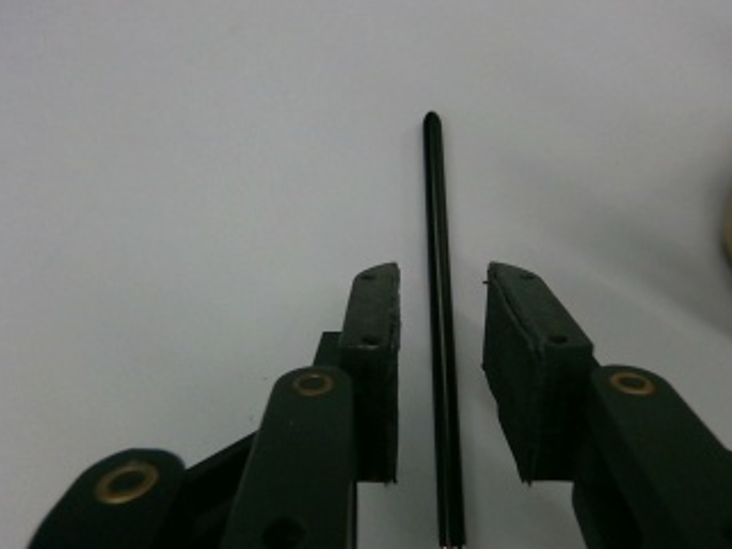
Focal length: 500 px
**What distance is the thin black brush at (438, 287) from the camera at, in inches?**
It's 5.1 inches away.

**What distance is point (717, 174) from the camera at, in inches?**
It's 5.3 inches away.

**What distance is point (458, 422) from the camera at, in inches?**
It's 4.6 inches away.

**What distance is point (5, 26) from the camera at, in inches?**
It's 7.1 inches away.

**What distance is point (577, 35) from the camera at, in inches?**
It's 6.2 inches away.

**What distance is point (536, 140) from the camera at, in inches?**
It's 5.7 inches away.

